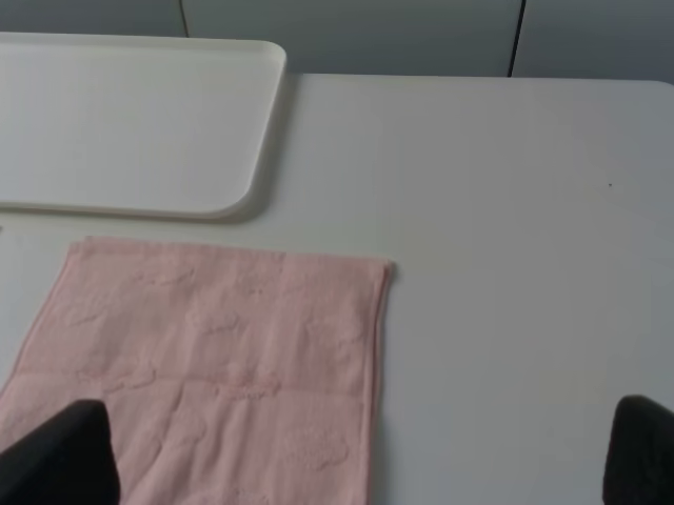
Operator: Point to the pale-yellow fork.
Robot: I'd need a view that shows the pale-yellow fork, and this one doesn't.
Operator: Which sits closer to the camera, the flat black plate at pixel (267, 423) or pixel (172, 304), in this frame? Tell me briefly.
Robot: This photo doesn't show any flat black plate.
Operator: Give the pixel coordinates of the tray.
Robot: (125, 121)
